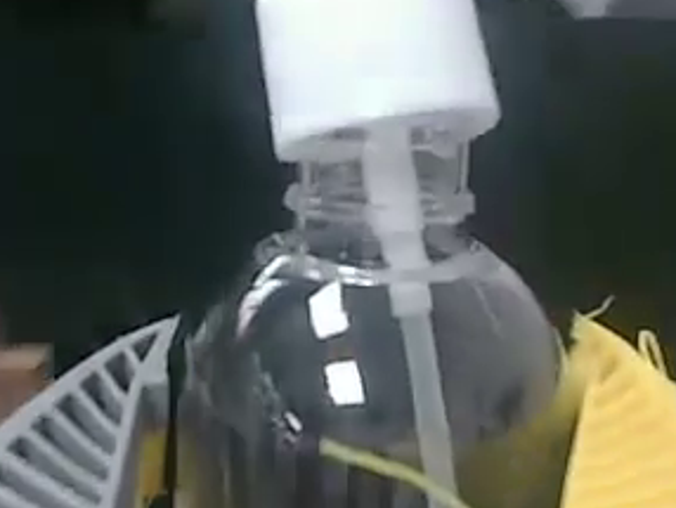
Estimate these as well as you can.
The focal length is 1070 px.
By my estimate, point (341, 350) is 0.105m from the camera.
Point (414, 154) and point (353, 161) are 0.006m apart.
The depth of point (372, 192) is 0.105m.
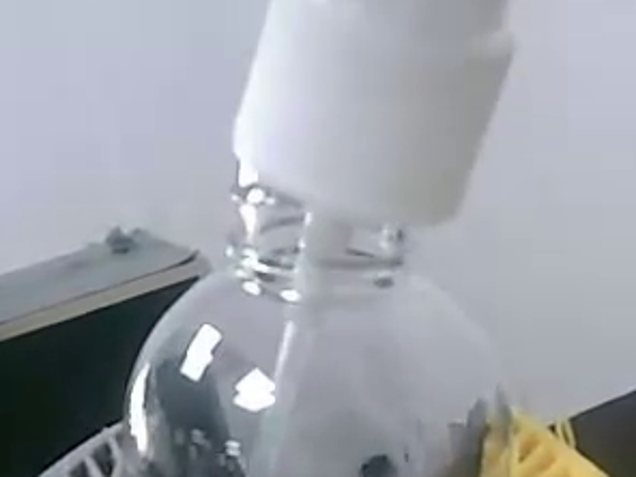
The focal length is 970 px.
By my estimate, point (308, 370) is 0.101m from the camera.
Point (48, 190) and point (308, 370) are 1.333m apart.
The depth of point (596, 340) is 0.914m.
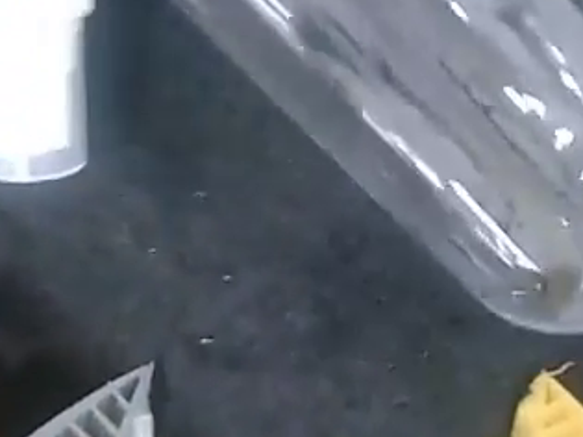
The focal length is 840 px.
By my estimate, point (519, 54) is 0.146m from the camera.
Point (506, 356) and point (396, 4) are 0.072m apart.
The depth of point (176, 330) is 0.165m.
